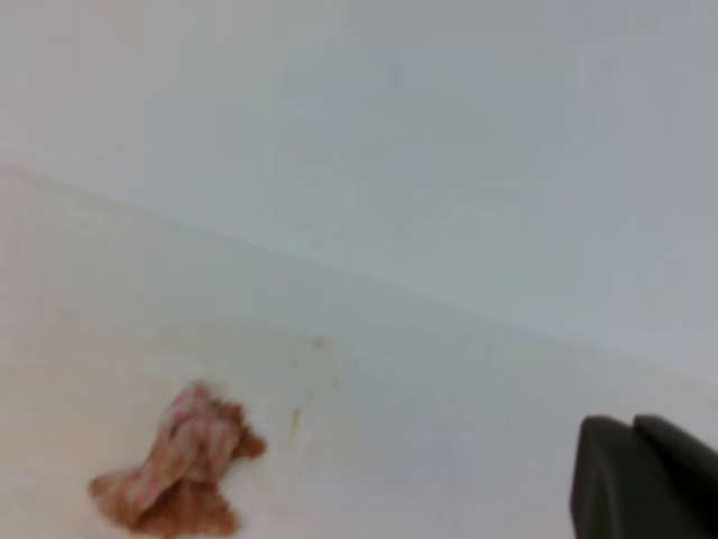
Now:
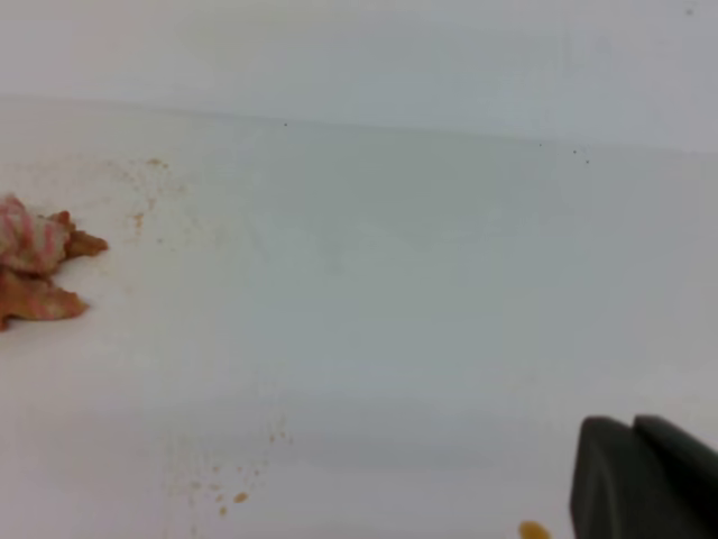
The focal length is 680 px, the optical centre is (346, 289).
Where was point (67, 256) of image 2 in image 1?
[233, 455]
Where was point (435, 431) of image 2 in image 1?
out of view
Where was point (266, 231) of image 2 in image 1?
[405, 451]
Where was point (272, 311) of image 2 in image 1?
out of view
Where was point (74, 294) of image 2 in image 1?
[235, 510]
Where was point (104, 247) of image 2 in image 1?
[264, 449]
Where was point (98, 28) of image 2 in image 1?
[288, 198]
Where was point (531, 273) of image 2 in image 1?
out of view
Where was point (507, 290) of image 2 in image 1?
out of view
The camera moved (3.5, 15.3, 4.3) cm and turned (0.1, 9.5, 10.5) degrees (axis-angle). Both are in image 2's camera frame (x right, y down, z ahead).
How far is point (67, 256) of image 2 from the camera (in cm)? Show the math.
Same point in image 1: (233, 455)
Lens distortion: small
With the camera's turn undone = (233, 455) rotated by (-0.1, -9.5, -10.5) degrees = (148, 492)
Shift in y = 492 - 256 = 236 px
Pixels from centre = 492 - 289 = 203 px
Depth = (focal length * move down - pixels from centre * move ahead) / shift = (680 * 15.3 - 203 * 4.3) / 236 = (10404 - 872.9) / 236 = 9531.1 / 236 = 40.4 cm
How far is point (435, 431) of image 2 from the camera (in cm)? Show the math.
Same point in image 1: out of view, so can't triangulate
Depth: about 33.1 cm
